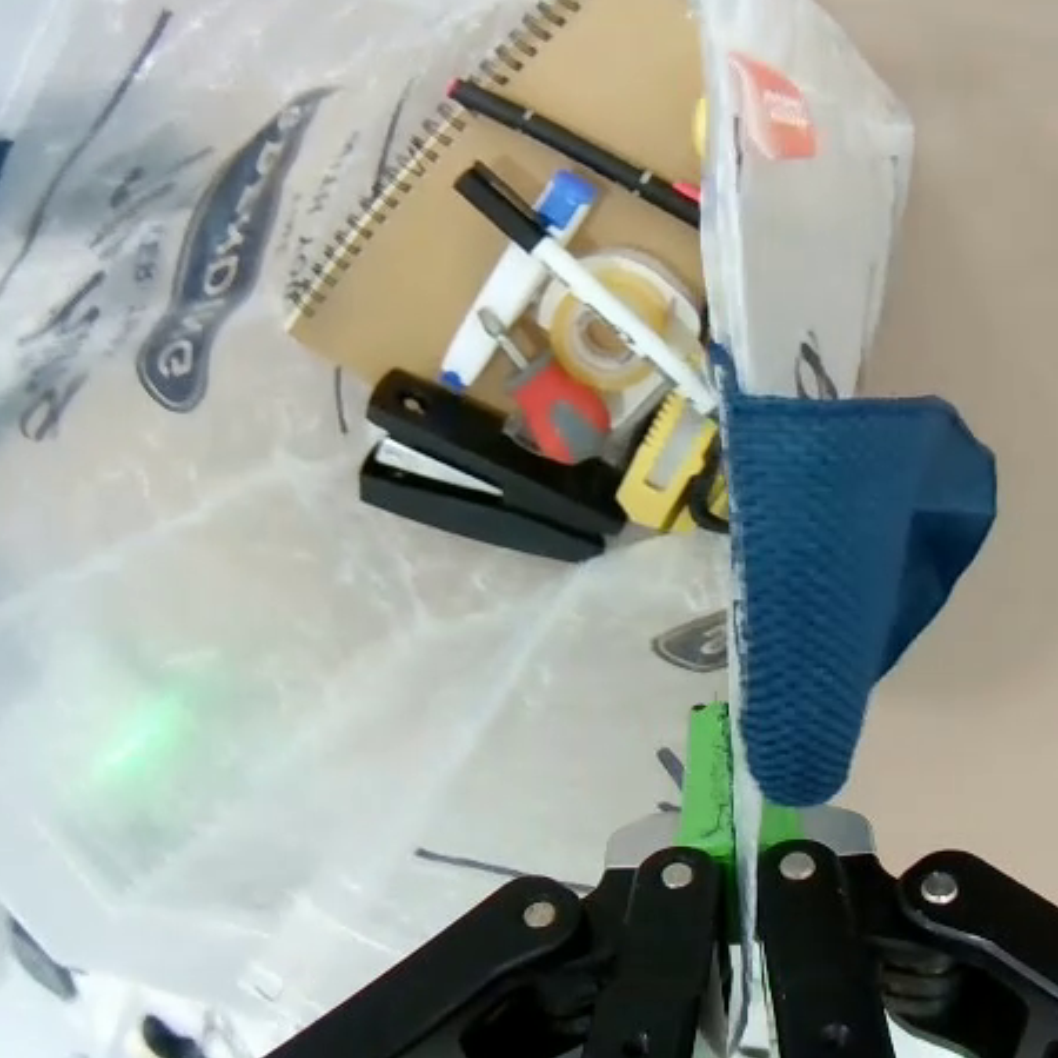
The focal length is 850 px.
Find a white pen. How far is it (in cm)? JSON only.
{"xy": [494, 198], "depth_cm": 29.4}
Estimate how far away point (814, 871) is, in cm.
10.6
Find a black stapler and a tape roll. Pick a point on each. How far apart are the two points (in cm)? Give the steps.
Black stapler: at (546, 509), depth ~ 34.7 cm
Tape roll: at (588, 349), depth ~ 32.4 cm
Offset in the image plane ~ 6.4 cm
Depth offset = 34.7 - 32.4 = 2.3 cm
Straight-line distance = sqrt(offset in the image plane**2 + depth offset**2) = sqrt(6.4**2 + 2.3**2) = 6.8 cm
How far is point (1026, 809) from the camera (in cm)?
39.8
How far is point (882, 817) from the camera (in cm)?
42.1
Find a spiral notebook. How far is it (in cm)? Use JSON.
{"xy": [410, 304], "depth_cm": 33.4}
